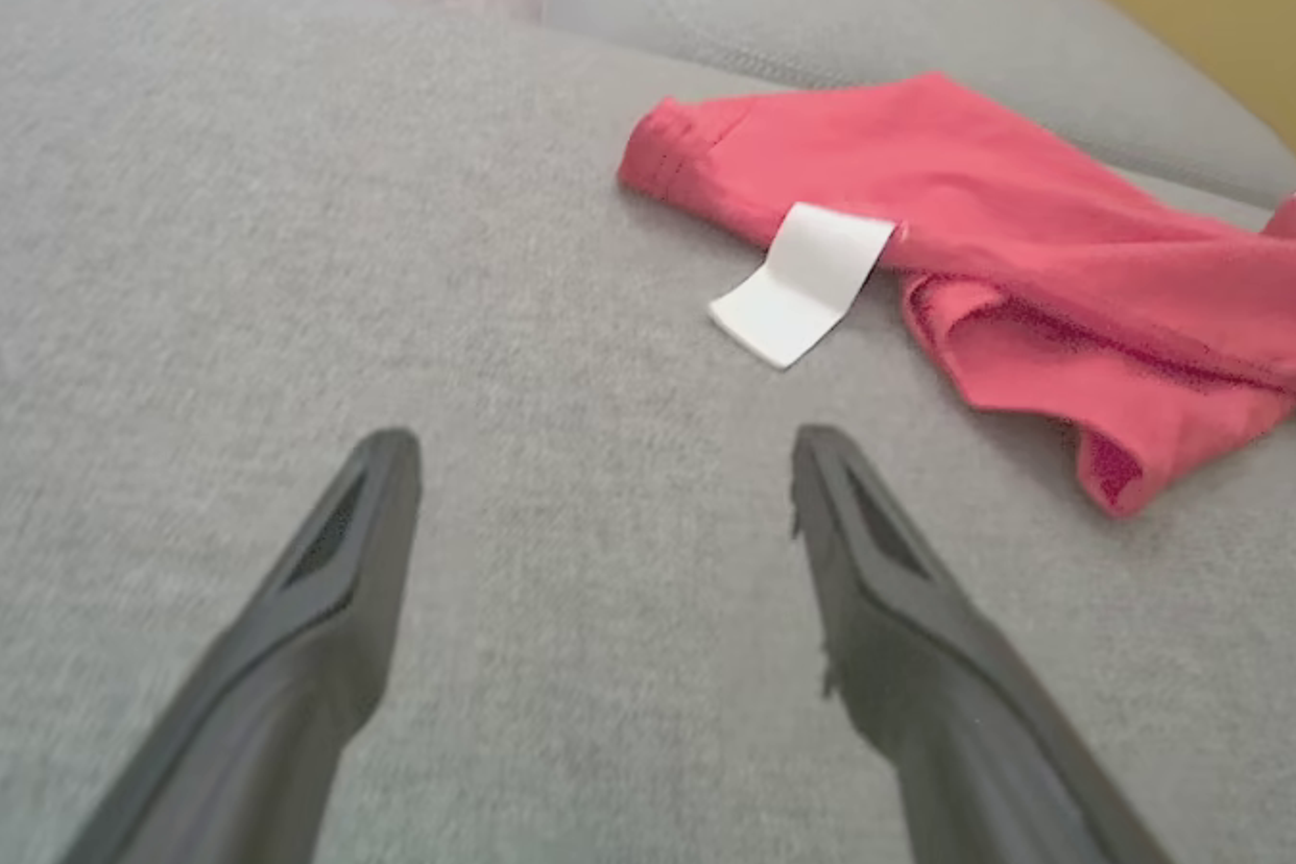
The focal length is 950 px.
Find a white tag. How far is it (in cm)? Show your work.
Location: (792, 298)
Edges: (771, 244), (847, 309)
Size in the image = √((847 - 771)² + (309 - 244)²) = 100 px
Actual size ≈ 2.6 cm
Distance from the camera = focal length · actual size / size in the image = 950 · 2.6 / 100 = 24.7 cm
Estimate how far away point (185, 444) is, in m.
0.166
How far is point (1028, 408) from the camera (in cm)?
21.2
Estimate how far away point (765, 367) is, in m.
0.221
